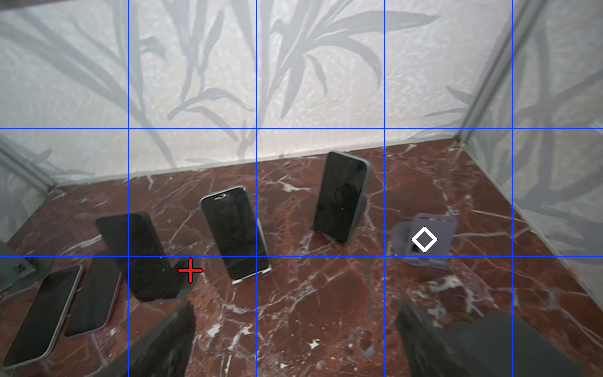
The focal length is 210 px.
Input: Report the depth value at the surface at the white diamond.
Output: The camera is 328 millimetres from the surface at the white diamond.
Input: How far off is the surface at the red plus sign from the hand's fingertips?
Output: About 378 millimetres from the surface at the red plus sign.
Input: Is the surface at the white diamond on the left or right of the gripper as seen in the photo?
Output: It's right for the surface at the white diamond.
